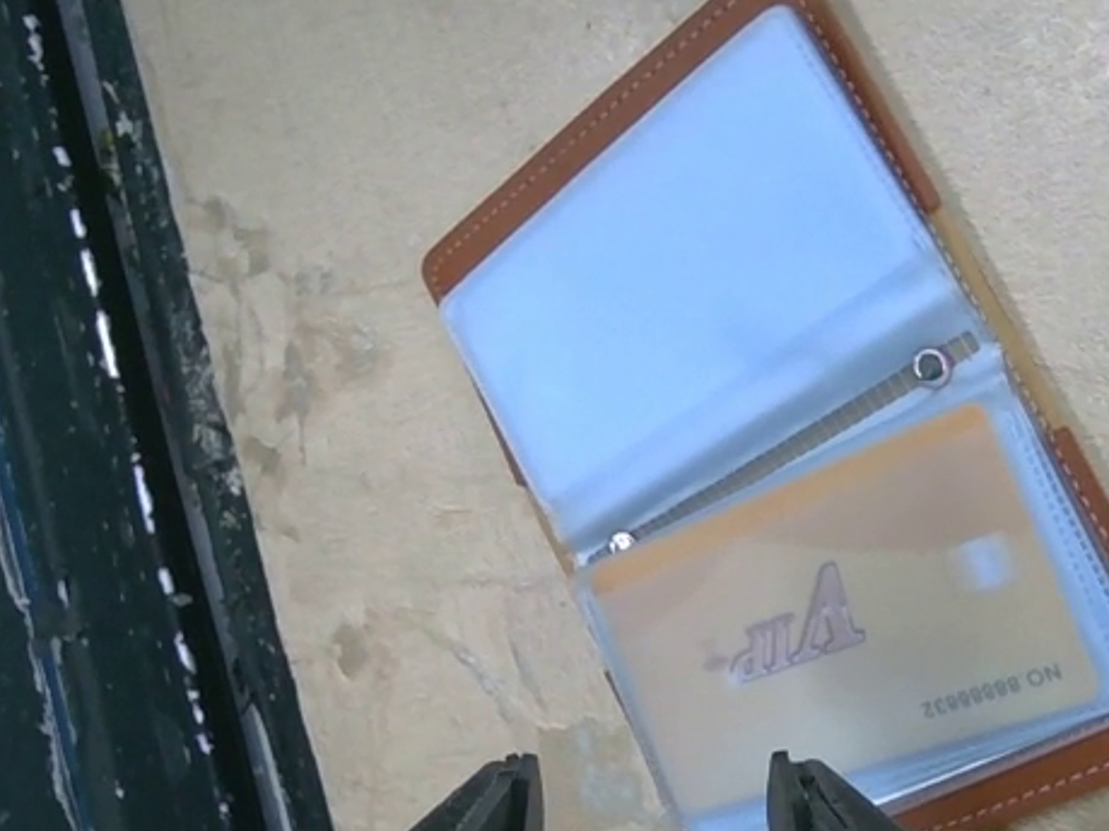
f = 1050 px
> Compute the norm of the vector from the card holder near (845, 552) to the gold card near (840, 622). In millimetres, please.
approx. 13 millimetres
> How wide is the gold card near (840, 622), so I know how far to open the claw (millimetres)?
approx. 54 millimetres
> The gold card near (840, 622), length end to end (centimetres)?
approx. 8.5 centimetres
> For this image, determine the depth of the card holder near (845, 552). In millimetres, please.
approx. 192 millimetres
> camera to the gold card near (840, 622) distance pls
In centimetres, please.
approx. 19.3 centimetres
